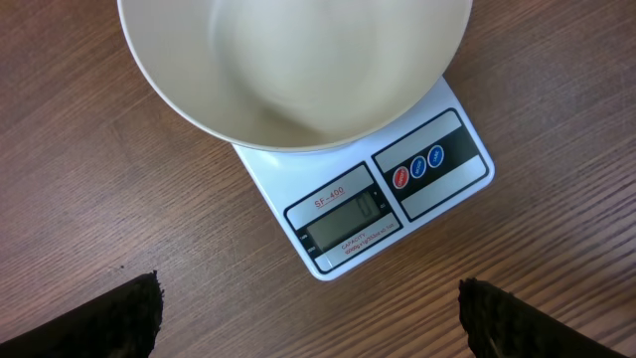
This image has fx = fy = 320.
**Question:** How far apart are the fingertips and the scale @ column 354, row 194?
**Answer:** Estimated at 13.7 centimetres.

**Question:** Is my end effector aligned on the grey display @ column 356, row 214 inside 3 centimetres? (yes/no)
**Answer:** no

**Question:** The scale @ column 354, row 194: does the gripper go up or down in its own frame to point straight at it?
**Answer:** In the end effector's frame, pointing straight at the scale @ column 354, row 194 requires the gripper to move down.

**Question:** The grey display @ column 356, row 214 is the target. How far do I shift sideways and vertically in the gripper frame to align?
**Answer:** Go 2.8 centimetres to the right and 5.0 centimetres down.

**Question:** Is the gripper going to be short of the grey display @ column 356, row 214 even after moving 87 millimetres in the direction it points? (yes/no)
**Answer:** yes

